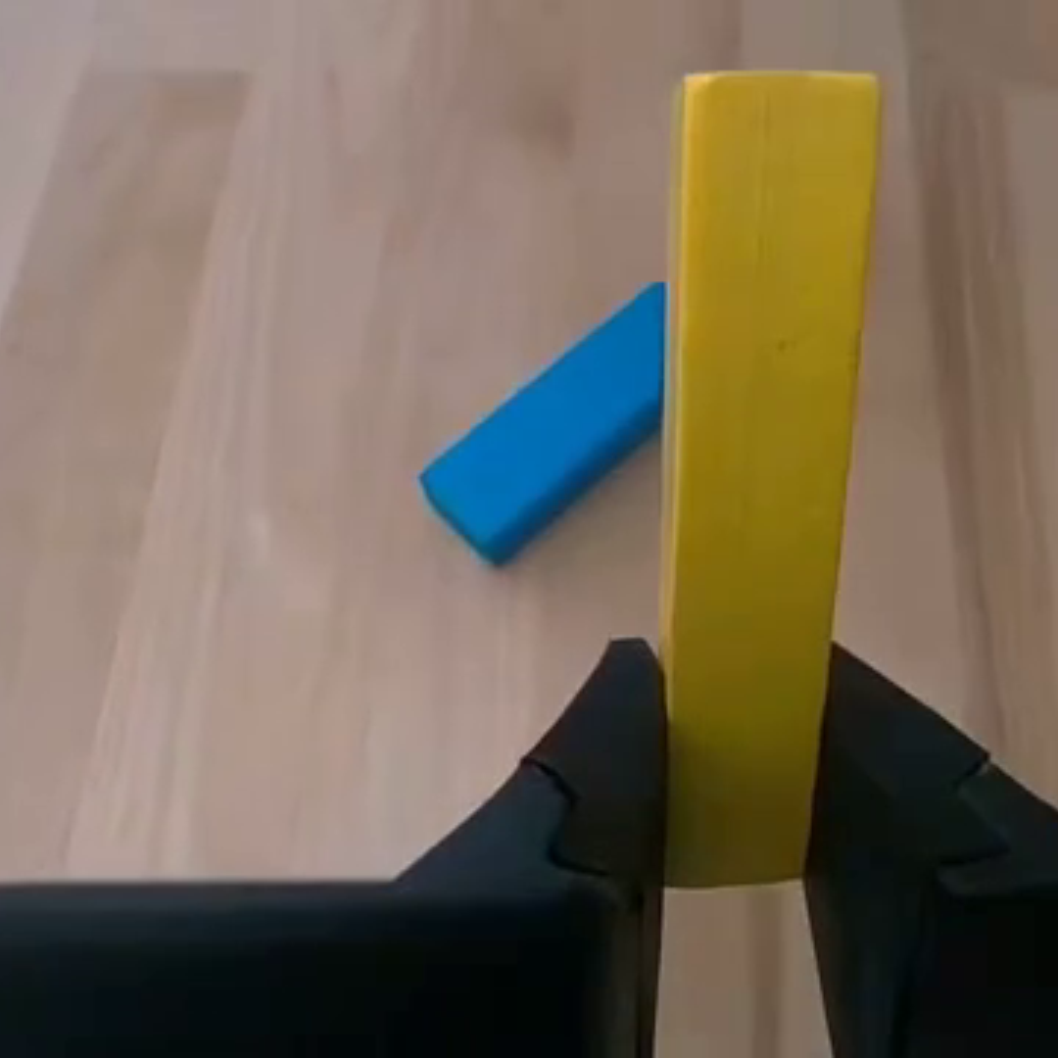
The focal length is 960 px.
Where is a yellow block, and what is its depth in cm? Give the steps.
Pixel: (777, 383)
Edges: (733, 886), (783, 71)
Apparent size = √((783 − 733)² + (886 − 71)²) = 817 px
Real size ≈ 6.9 cm
Distance from the camera = focal length × real size / apparent size = 960 × 6.9 / 817 = 8.1 cm
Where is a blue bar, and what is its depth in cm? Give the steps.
Pixel: (551, 462)
Edges: (532, 378), (610, 470)
Apparent size = √((610 − 532)² + (470 − 378)²) = 121 px
Real size ≈ 2.8 cm
Distance from the camera = focal length × real size / apparent size = 960 × 2.8 / 121 = 22.2 cm
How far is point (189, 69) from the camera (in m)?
0.272
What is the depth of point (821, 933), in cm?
8.3
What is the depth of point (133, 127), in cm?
26.4
